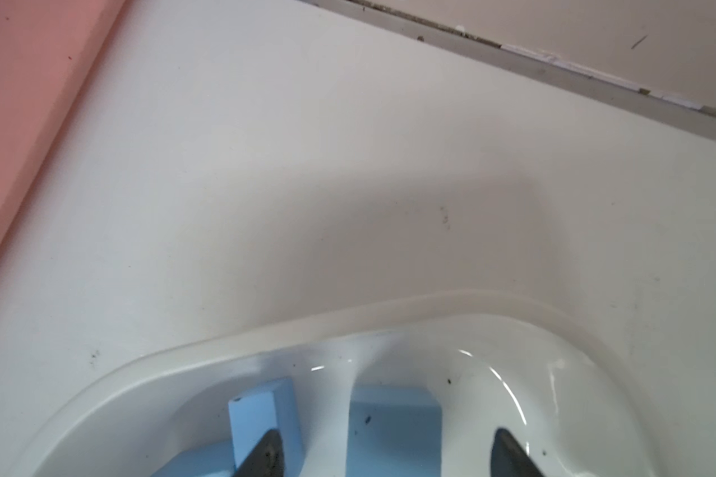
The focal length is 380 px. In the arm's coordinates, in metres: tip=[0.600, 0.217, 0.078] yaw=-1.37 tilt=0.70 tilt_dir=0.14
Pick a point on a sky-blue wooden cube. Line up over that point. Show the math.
Sky-blue wooden cube: pixel (392, 454)
Where the gripper would land: (385, 424)
Error right in the picture ~ 0.001 m
Error up in the picture ~ -0.008 m
Picture right, in the arm's axes = (cos(yaw), sin(yaw)) = (cos(-1.37), sin(-1.37)) = (0.199, -0.980)
Picture up, in the arm's axes = (-sin(yaw), cos(yaw)) = (0.980, 0.199)
Move = error right * picture right + error up * picture up = 0.001 * (0.199, -0.980) + (-0.008) * (0.980, 0.199) = (-0.008, -0.003) m
Goal = tip + move = (0.600, 0.217) + (-0.008, -0.003) = (0.592, 0.214) m
Length of the move = sqrt((-0.008)**2 + (-0.003)**2) = 0.009 m
Lined up before moving (within 0.02 m)? 0.009 < 0.02, so yes
